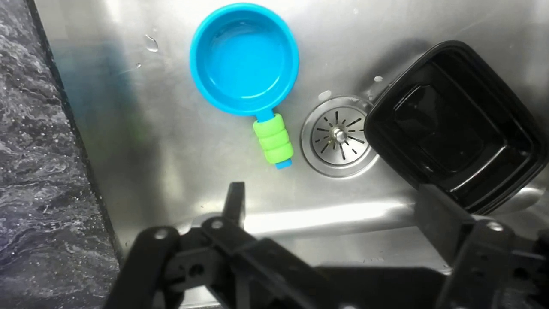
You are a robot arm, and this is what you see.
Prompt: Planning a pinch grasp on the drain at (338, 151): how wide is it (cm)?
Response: 8.4 cm

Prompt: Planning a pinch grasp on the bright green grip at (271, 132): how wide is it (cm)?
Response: 3.5 cm

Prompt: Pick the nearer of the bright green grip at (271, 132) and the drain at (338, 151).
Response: The bright green grip

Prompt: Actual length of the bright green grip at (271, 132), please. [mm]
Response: 52 mm

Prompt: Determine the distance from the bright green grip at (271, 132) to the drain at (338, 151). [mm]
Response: 109 mm

